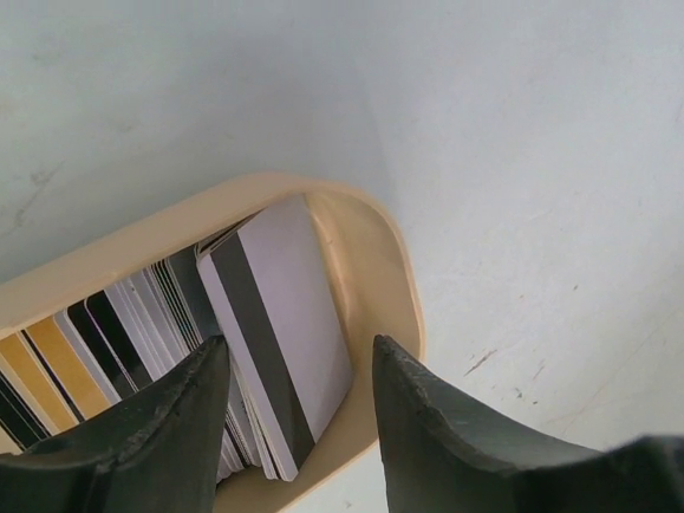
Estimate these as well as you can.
end effector lateral offset to the tan tray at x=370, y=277: 0.025 m right.
the tan tray ahead of fingertips along the tool axis: 0.037 m.
